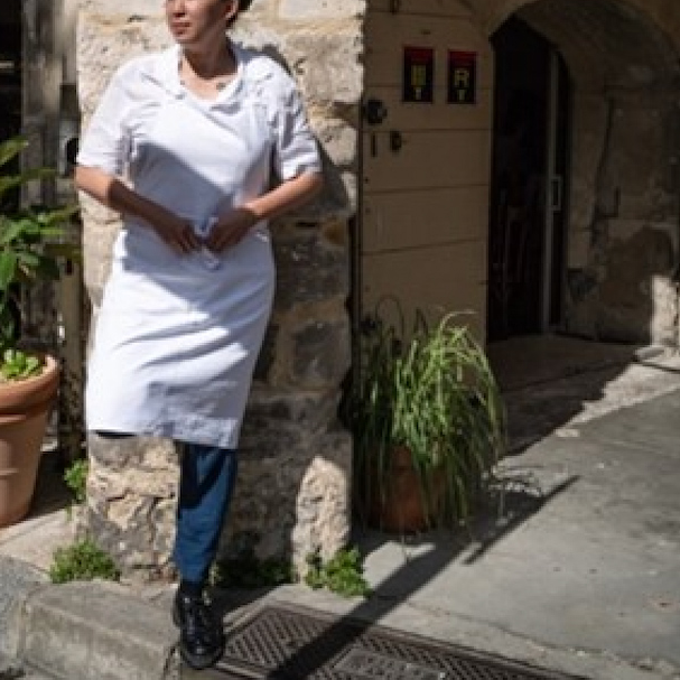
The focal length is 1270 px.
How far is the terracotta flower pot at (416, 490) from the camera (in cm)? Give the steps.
Opposite edges: (402, 446), (402, 535)
True size ≈ 30.1 cm
Size in pixels = 535 - 446 = 89 px
Depth = focal length × true size / size in pixels = 1270 × 30.1 / 89 = 429.5 cm
